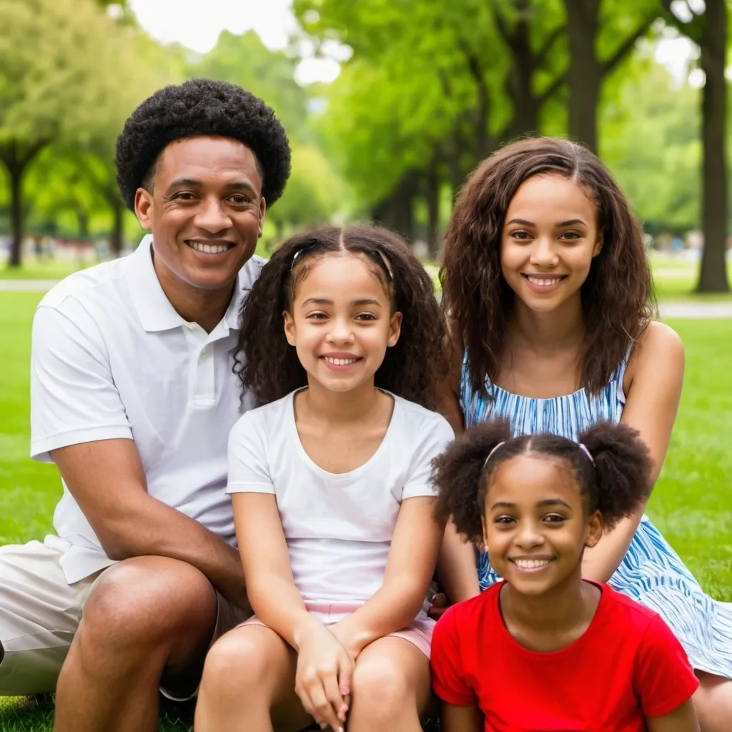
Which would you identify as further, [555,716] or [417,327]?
[417,327]

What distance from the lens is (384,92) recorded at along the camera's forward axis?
32.7 m

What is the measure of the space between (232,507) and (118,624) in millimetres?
556

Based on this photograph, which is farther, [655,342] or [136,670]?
[655,342]

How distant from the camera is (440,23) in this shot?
2283cm

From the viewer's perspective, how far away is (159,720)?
3387 millimetres

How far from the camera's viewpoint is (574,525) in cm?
264

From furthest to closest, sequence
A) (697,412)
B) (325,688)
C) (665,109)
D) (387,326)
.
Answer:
(665,109)
(697,412)
(387,326)
(325,688)

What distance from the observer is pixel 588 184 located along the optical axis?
10.8ft

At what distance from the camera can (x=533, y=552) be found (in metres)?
2.62

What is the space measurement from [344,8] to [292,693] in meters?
23.2

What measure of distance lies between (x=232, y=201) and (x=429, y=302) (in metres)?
0.69

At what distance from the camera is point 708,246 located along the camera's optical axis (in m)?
20.1

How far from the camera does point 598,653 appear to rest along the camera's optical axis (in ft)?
8.74

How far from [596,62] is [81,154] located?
21.6 m

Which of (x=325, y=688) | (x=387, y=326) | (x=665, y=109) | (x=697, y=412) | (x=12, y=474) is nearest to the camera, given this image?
(x=325, y=688)

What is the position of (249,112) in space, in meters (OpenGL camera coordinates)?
(-0.37, 0.80, -3.48)

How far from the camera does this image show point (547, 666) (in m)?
2.68

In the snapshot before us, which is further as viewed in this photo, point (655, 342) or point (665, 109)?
point (665, 109)

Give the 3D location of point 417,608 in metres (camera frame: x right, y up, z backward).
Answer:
(0.14, -0.64, -2.92)

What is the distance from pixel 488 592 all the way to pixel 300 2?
975 inches

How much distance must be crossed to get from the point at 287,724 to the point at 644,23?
20011mm

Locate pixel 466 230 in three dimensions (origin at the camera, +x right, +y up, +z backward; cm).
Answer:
(32, 43, -350)
